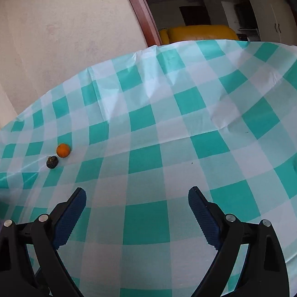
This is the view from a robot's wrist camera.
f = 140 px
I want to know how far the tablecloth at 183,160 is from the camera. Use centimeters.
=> It's roughly 21.7 cm from the lens.
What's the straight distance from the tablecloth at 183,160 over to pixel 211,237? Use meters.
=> Straight line: 0.155 m.
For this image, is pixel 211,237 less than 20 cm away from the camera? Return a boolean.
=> True
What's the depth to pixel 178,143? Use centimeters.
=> It's about 24.7 cm away.
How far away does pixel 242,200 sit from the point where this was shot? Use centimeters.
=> About 14.0 cm from the camera.
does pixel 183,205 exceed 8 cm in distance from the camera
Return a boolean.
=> True
